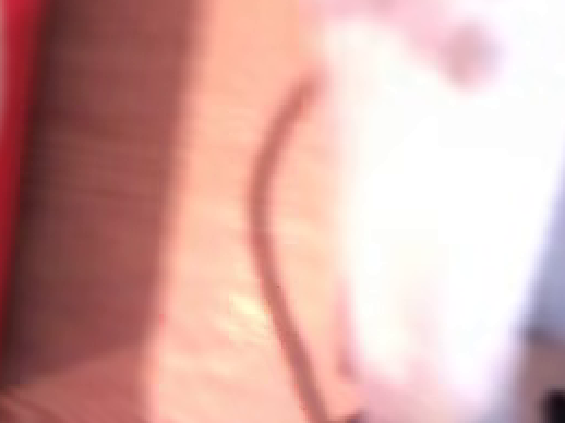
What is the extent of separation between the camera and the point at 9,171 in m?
0.176

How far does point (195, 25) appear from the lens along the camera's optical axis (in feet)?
0.592

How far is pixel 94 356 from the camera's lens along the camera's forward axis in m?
0.193

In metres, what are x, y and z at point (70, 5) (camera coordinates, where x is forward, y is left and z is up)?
(0.187, 0.037, 0.037)

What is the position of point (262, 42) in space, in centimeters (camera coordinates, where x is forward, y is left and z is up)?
(17.7, 0.3, 3.0)

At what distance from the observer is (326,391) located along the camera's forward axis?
181 millimetres

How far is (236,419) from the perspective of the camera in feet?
0.611

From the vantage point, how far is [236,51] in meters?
0.179

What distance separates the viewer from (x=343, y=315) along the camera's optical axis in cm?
17.7

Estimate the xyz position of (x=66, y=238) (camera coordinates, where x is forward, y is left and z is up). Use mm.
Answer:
(192, 39, -5)

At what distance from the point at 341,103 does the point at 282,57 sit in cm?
1.6

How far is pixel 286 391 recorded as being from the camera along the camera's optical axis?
7.20 inches

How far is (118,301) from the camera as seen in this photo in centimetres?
19.1
